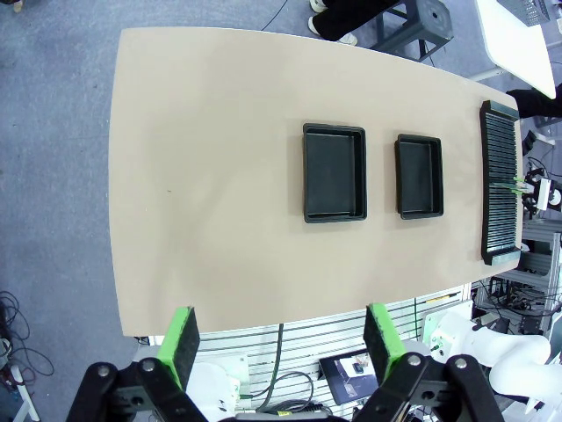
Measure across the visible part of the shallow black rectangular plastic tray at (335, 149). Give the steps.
Real size ≈ 12.9 cm
Edges: (304, 173), (366, 173)
Apparent size = 366 - 304 = 62 px
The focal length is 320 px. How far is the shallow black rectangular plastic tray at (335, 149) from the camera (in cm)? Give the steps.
Depth = focal length × real size / apparent size = 320 × 12.9 / 62 = 66.6 cm
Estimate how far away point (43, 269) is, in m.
1.208
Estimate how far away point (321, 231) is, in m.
0.639
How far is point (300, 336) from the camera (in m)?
0.800
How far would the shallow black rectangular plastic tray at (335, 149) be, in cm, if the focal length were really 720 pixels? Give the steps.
Depth = focal length × real size / apparent size = 720 × 12.9 / 62 = 149.8 cm
